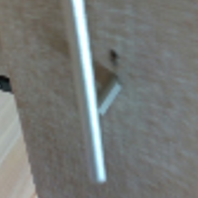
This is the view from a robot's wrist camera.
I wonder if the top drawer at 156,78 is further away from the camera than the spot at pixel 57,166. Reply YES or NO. NO
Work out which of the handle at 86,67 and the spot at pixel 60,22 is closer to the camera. For the handle at 86,67 versus the spot at pixel 60,22, closer to the camera is the handle at 86,67.
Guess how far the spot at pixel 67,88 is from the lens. From where the picture was taken, the spot at pixel 67,88 is about 0.210 meters away.
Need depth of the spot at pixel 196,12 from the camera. The spot at pixel 196,12 is at a depth of 0.151 meters.
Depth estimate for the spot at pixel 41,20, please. The spot at pixel 41,20 appears at a camera distance of 0.196 meters.
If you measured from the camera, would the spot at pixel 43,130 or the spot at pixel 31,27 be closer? Between the spot at pixel 43,130 and the spot at pixel 31,27, the one that comes first in depth is the spot at pixel 31,27.
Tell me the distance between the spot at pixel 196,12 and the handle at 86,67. Measured in 3D, the distance from the spot at pixel 196,12 to the handle at 86,67 is 0.060 meters.
